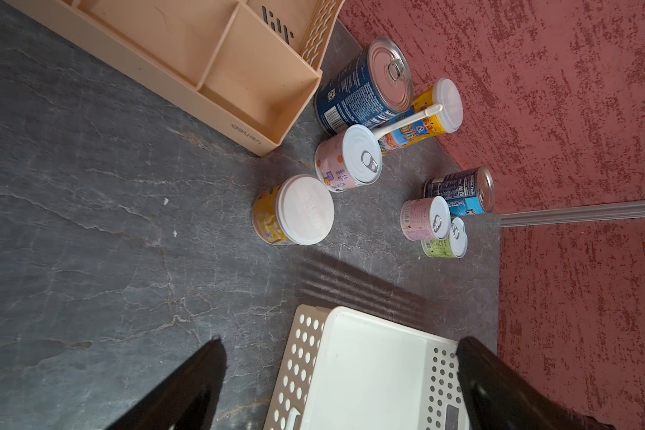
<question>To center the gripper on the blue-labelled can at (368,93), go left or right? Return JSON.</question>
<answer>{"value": "right"}</answer>
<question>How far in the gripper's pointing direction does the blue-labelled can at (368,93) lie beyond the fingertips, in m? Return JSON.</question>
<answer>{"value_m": 0.251}</answer>
